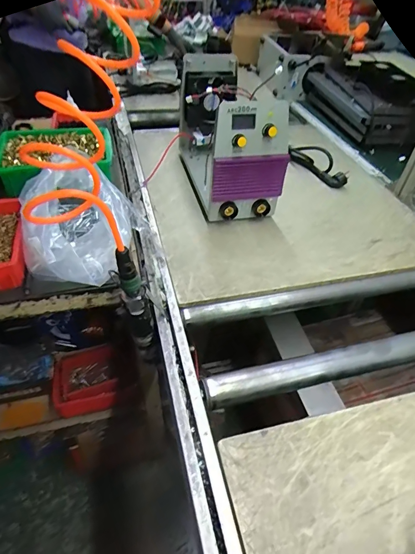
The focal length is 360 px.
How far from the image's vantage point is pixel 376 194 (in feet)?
2.885

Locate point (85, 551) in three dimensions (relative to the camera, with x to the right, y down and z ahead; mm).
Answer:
(-333, 747, 980)

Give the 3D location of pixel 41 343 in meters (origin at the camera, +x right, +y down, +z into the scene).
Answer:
(-0.422, 0.170, 0.915)

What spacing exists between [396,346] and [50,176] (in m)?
0.670

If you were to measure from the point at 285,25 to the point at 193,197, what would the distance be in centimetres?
137.5

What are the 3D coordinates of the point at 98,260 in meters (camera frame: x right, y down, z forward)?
(-0.192, -0.029, 0.637)

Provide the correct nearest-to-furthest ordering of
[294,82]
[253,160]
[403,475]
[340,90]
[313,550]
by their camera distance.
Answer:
1. [313,550]
2. [403,475]
3. [253,160]
4. [340,90]
5. [294,82]

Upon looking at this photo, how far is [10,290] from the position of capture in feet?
1.980

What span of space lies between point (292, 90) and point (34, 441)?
149.1 cm

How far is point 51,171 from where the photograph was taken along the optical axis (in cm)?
63.4

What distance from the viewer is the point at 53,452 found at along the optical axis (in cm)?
109.8

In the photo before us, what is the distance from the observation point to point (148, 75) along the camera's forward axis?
138.2 centimetres

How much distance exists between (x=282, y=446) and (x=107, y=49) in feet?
6.145

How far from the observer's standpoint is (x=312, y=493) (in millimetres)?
421

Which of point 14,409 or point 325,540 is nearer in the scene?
point 325,540

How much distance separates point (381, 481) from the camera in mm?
435

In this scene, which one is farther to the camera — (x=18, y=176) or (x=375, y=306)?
(x=375, y=306)

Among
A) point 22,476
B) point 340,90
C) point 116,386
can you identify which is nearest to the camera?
point 116,386

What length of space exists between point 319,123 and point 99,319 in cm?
96.2

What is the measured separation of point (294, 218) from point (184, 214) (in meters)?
0.249

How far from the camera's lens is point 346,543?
1.270 ft

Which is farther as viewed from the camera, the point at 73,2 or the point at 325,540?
the point at 73,2

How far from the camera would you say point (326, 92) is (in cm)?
128.8
